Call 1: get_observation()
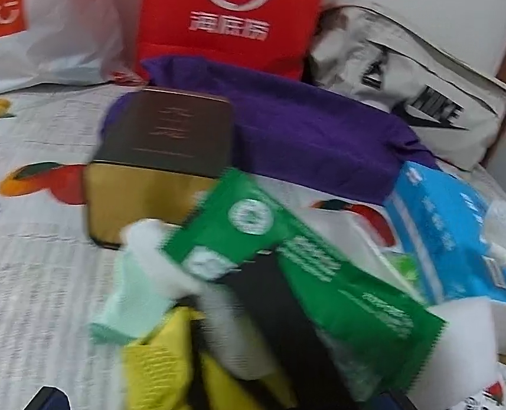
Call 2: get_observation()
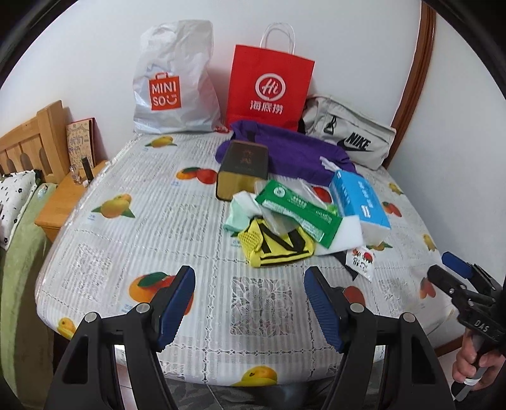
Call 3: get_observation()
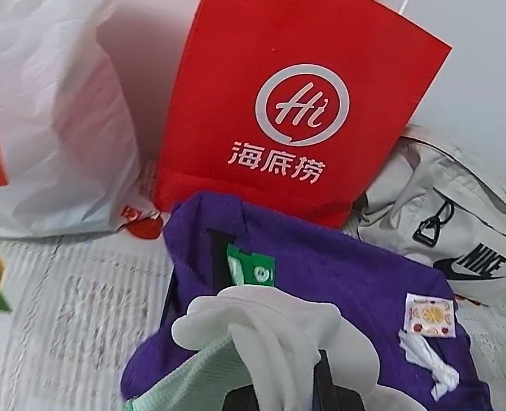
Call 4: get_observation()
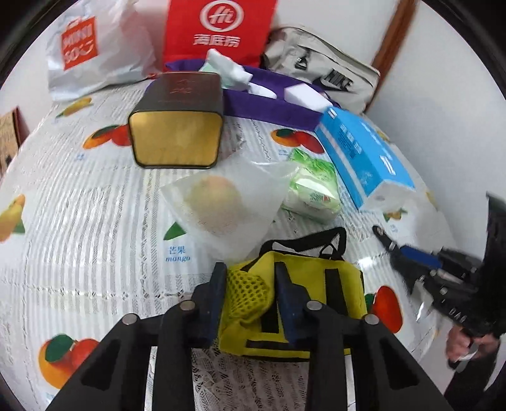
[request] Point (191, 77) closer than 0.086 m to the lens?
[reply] no
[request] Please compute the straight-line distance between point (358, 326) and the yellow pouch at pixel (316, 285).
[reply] approx. 0.055 m
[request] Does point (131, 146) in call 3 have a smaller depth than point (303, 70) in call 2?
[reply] yes
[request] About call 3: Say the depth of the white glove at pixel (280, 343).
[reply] approx. 0.098 m
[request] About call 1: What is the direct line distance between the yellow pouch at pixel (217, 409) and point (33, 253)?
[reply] approx. 0.145 m
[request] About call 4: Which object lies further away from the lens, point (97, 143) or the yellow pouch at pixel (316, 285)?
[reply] point (97, 143)
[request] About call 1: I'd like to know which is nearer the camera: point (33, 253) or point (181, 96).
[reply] point (33, 253)
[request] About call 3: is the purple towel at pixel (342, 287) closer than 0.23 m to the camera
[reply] no
